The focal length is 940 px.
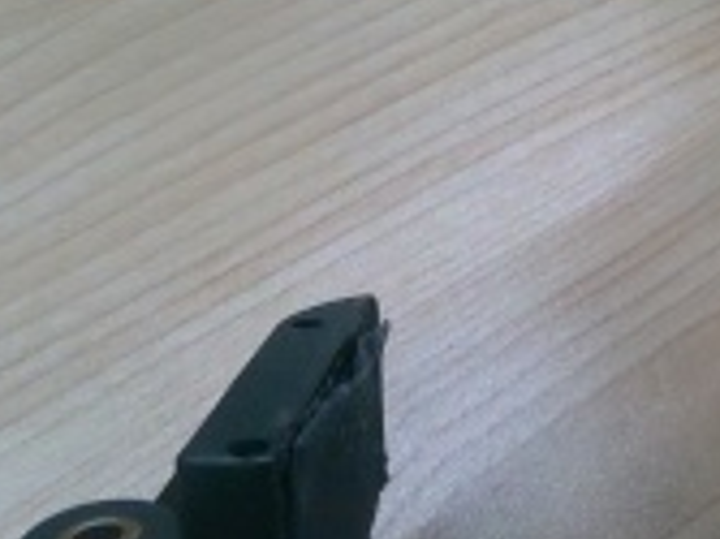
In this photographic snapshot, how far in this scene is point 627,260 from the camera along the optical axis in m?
0.138

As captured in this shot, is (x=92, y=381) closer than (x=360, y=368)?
No

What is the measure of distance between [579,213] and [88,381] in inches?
2.97

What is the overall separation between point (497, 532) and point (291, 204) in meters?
0.063

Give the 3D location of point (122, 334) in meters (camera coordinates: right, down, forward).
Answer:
(-0.033, 0.009, 0.140)

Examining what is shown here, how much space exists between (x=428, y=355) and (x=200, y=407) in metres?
0.032

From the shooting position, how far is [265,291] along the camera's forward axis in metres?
0.142

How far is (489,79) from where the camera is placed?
0.165 m

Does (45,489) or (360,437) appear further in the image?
(45,489)

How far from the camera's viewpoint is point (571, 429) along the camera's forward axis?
12.2cm

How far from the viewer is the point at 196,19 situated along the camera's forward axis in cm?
18.2

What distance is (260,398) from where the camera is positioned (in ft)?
0.260

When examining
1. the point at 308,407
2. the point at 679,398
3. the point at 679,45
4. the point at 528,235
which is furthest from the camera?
the point at 679,45

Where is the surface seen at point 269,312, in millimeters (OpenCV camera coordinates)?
(-12, 6, 139)

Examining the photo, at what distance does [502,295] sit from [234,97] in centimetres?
6.2

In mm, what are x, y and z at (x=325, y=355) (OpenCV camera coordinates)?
(-3, 8, 86)

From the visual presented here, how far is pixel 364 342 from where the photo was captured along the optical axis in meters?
0.093

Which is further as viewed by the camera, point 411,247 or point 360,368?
point 411,247

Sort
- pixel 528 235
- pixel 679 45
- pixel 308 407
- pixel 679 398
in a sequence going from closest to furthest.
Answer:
pixel 308 407 → pixel 679 398 → pixel 528 235 → pixel 679 45

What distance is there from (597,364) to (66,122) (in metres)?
0.098

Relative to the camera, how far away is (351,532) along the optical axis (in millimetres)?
87

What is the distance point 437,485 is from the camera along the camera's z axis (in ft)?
0.392

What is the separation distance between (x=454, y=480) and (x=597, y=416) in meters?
0.021
